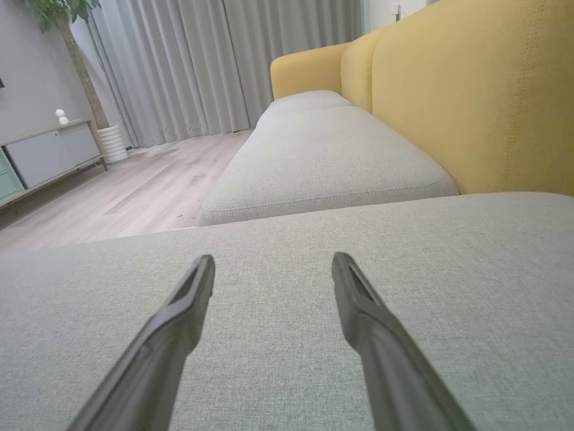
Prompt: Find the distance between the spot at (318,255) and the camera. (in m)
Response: About 0.326m.

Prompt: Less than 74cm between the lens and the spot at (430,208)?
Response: Yes.

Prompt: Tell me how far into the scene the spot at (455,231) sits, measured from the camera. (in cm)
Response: About 34.3cm.

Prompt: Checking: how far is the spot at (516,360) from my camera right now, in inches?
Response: About 7.6in.

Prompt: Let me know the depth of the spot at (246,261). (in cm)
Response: About 33.2cm.

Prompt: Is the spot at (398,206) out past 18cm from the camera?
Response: Yes.

